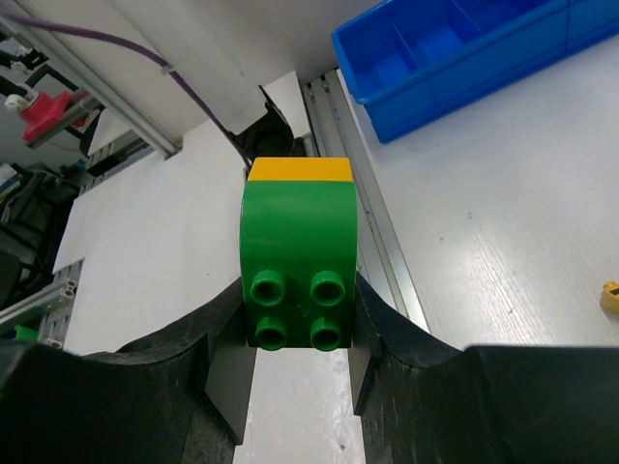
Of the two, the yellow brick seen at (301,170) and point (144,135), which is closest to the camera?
Between the yellow brick seen at (301,170) and point (144,135), the one more in the foreground is the yellow brick seen at (301,170).
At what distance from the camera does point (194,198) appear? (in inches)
Along the camera's viewing axis, point (194,198) is 26.3 inches out.
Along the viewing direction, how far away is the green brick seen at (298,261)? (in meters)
In camera coordinates, the green brick seen at (298,261) has a depth of 0.103 meters.
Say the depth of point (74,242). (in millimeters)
Point (74,242) is at a depth of 785 millimeters.
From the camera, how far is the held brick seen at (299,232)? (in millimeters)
The held brick seen at (299,232) appears at a camera distance of 101 millimeters.
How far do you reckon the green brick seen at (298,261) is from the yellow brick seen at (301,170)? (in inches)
The actual distance between the green brick seen at (298,261) and the yellow brick seen at (301,170) is close to 1.1 inches.
